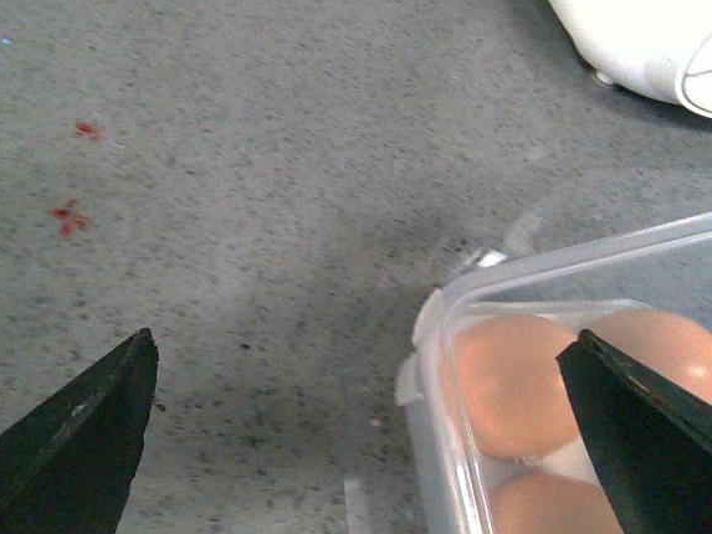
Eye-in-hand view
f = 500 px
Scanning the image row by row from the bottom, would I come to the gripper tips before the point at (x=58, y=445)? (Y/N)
N

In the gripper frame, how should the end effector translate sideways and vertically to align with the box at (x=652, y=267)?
right by 15.6 centimeters, then down by 6.0 centimeters

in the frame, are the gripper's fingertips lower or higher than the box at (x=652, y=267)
lower

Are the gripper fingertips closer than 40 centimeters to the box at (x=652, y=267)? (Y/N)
Y

